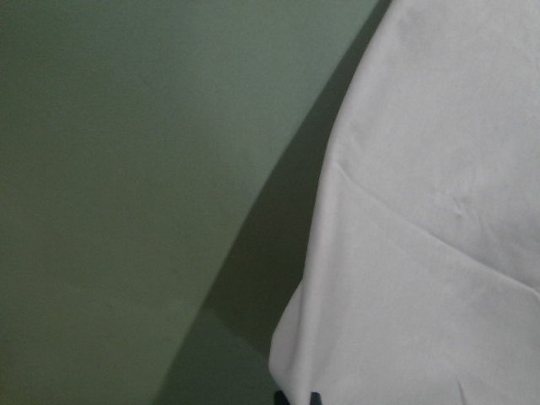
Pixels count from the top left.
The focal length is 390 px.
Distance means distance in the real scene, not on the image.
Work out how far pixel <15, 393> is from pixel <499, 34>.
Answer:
30.6 centimeters
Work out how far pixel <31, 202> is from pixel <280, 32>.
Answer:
14.8 centimeters
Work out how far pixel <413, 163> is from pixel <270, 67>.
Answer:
8.9 centimeters
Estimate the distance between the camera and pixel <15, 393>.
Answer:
18.7 centimeters
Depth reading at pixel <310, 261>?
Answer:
18.9 centimeters
